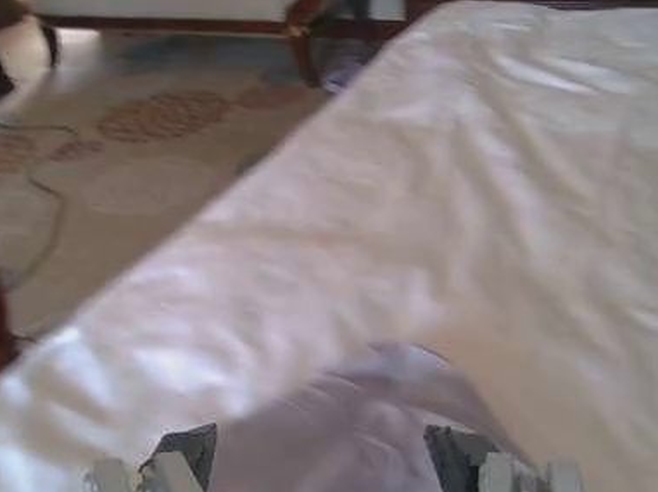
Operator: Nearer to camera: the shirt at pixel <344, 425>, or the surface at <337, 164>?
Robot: the shirt at pixel <344, 425>
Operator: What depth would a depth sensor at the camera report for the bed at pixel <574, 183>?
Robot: 767 mm
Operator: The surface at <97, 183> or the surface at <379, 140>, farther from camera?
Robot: the surface at <97, 183>
